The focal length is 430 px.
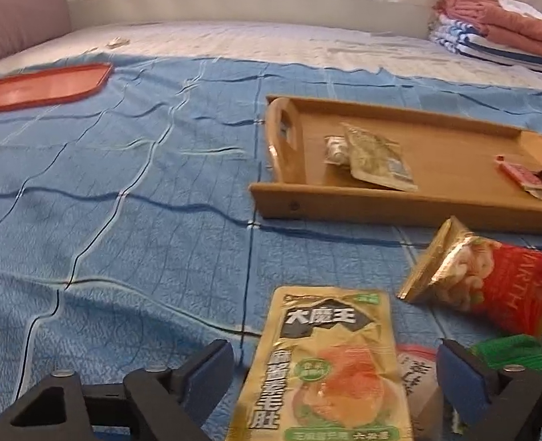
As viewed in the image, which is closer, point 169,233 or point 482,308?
point 482,308

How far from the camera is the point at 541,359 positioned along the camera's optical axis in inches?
6.22

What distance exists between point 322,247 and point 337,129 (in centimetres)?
22.5

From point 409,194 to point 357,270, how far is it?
7.9 cm

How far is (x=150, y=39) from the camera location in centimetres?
113.6

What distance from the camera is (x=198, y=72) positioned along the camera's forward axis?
0.681 m

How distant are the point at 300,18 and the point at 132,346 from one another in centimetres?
162.3

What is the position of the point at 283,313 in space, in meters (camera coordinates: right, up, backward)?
(0.006, -0.046, -0.208)

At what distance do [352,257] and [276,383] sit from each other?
0.124m

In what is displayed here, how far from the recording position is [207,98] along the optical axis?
53.7 centimetres

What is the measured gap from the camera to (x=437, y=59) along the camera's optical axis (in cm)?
111.6

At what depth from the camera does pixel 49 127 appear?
46.6cm

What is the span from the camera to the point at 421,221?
301 millimetres

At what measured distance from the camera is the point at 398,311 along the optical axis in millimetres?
223

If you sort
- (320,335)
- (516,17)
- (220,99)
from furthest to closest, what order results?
(516,17), (220,99), (320,335)

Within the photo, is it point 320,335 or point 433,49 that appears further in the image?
point 433,49

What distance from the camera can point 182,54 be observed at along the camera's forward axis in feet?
2.938

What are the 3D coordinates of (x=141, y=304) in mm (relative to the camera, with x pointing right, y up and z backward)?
(-66, -41, -204)

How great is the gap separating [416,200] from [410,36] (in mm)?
1548

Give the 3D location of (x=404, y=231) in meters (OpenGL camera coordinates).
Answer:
(0.096, -0.008, -0.297)

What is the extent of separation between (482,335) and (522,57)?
4.566 feet

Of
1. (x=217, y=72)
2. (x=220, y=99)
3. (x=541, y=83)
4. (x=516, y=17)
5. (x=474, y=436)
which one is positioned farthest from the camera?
(x=516, y=17)
